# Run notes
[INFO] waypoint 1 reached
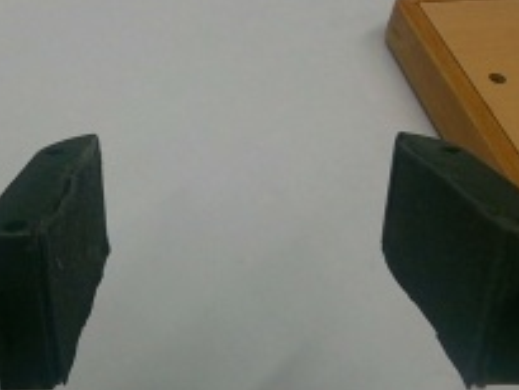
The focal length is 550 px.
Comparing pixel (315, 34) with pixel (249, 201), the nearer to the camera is pixel (249, 201).
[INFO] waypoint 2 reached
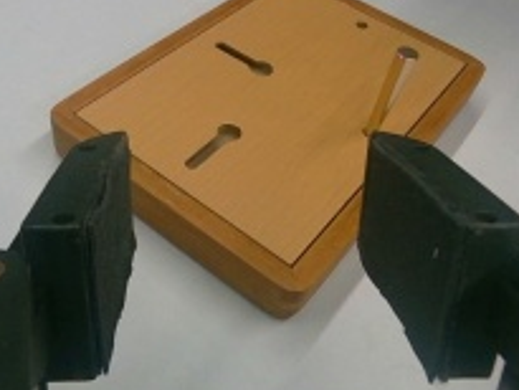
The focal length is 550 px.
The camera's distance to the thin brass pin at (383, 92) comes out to 236 mm.
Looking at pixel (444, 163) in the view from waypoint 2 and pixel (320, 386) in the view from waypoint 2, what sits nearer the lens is pixel (444, 163) in the view from waypoint 2.
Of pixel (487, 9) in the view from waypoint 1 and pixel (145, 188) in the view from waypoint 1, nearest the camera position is pixel (145, 188) in the view from waypoint 1.
